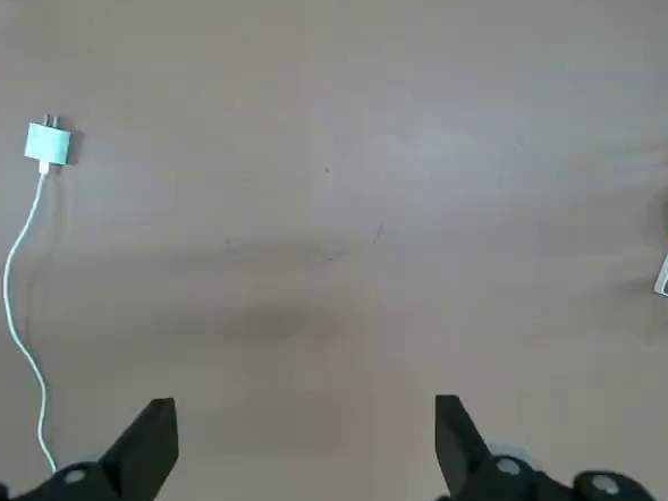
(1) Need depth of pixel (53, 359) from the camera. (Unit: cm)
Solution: Around 59.8 cm.
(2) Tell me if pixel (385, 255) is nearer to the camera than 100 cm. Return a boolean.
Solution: True
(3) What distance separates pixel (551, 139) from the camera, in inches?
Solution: Around 20.7 in.
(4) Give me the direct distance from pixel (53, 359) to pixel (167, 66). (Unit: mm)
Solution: Around 422 mm.
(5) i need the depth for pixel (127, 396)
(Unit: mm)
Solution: Around 599 mm.
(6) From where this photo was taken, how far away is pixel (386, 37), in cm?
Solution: Around 52.2 cm.
